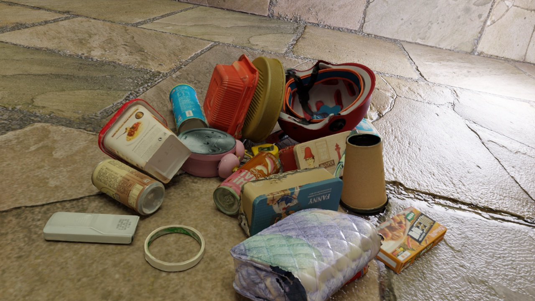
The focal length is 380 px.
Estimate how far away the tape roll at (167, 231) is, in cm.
55.7
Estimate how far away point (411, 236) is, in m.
0.632
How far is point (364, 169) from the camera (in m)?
0.659
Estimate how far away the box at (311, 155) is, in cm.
77.3
